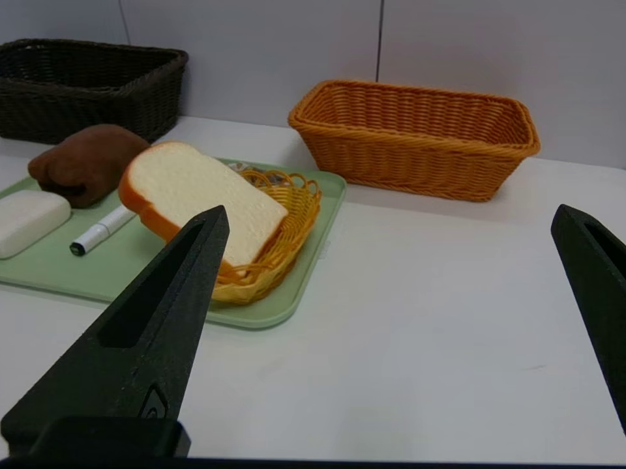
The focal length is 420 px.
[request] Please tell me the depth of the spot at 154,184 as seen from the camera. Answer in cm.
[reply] 35.9 cm.
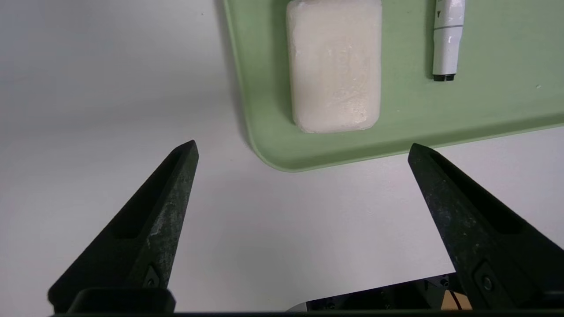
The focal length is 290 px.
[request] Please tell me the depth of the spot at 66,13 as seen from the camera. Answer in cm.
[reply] 18.3 cm.
